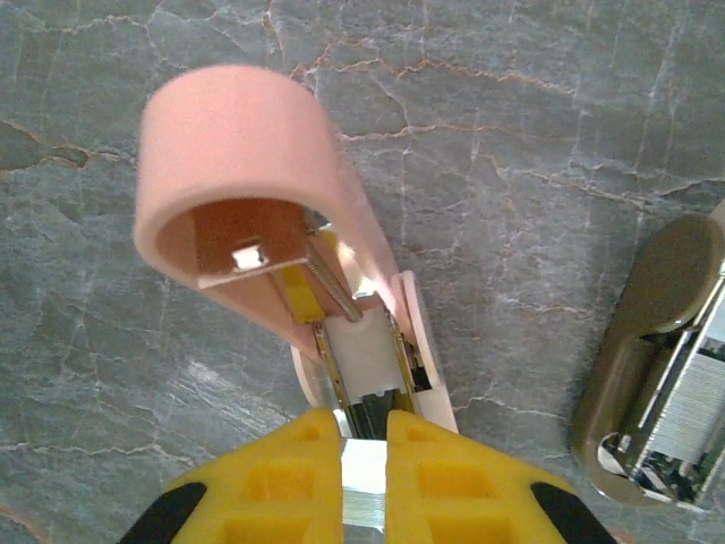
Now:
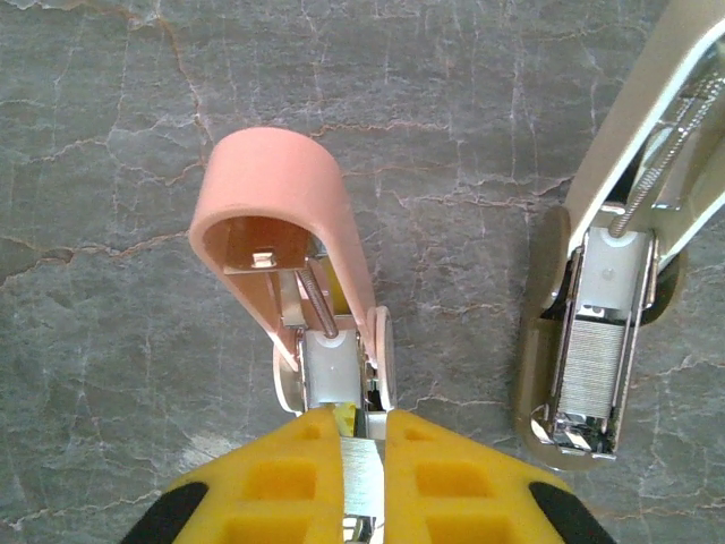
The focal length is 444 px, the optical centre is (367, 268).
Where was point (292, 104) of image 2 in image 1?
[390, 25]
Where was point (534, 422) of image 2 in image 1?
[602, 448]
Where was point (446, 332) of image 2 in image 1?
[519, 331]
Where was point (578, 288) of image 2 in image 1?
[708, 318]
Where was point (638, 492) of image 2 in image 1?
[687, 534]
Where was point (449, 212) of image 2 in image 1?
[552, 194]
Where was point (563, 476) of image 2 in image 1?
[611, 504]
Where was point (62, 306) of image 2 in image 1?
[68, 218]
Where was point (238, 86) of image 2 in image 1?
out of view
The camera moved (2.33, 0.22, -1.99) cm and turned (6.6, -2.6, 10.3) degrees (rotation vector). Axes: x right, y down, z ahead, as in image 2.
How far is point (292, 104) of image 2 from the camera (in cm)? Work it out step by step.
Same point in image 1: (390, 25)
Lens distortion: small
Without the rotation = (390, 25) rotated by (-6.6, 2.6, -10.3) degrees = (371, 85)
Disparity in x = 371 − 292 = 79 px
Pixels from centre = 371 − 367 = 4 px
Depth = (focal length × move right − pixels from centre × move ahead) ÷ disparity = (444 × 2.33 − 4 × (-1.99)) ÷ 79 = (1034.52 − (-7.96)) ÷ 79 = 1042.48 ÷ 79 = 13.2 cm
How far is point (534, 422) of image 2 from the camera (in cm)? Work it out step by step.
Same point in image 1: (602, 448)
Lens distortion: small
Without the rotation = (602, 448) rotated by (-6.6, 2.6, -10.3) degrees = (677, 465)
Disparity in x = 677 − 534 = 143 px
Pixels from centre = 677 − 367 = 310 px
Depth = (focal length × move right − pixels from centre × move ahead) ÷ disparity = (444 × 2.33 − 310 × (-1.99)) ÷ 143 = (1034.52 − (-616.9)) ÷ 143 = 1651.42 ÷ 143 = 11.5 cm
